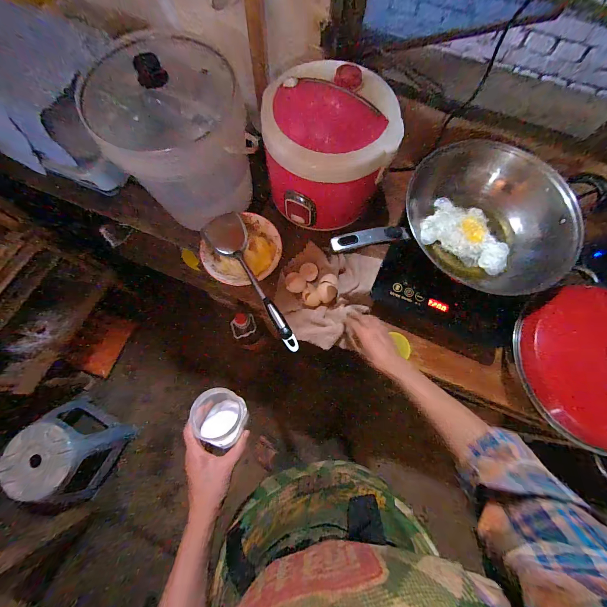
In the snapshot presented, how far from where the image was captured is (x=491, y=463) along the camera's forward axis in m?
0.310

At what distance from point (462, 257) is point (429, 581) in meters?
0.549

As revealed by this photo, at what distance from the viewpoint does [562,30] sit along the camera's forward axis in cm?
121.5

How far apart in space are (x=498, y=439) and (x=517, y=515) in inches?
3.14

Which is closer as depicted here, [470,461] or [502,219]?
[470,461]

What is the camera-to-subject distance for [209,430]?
0.423 metres

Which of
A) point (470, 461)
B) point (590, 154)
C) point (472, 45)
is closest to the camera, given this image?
point (470, 461)

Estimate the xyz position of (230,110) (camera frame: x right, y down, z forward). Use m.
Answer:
(-0.149, -0.394, 0.564)

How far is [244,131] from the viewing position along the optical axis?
0.600 metres

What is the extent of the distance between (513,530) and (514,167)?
0.666 metres

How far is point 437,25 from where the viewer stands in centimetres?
53.8

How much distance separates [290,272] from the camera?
62.2 cm

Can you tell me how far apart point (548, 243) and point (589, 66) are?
136.8 centimetres

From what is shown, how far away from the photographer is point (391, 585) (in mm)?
192

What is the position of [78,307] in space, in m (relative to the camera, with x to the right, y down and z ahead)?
(-0.275, 0.004, 0.339)

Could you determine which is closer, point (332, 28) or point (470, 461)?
point (470, 461)

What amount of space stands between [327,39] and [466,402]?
2.705 feet

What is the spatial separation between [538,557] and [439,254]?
19.69 inches

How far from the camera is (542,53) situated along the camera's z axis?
4.221 ft

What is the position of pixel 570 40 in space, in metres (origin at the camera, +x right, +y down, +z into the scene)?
(1.174, -1.157, 1.218)

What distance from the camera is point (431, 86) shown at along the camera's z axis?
59.8cm

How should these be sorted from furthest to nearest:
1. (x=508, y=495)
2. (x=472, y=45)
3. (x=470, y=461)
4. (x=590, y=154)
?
1. (x=590, y=154)
2. (x=472, y=45)
3. (x=470, y=461)
4. (x=508, y=495)
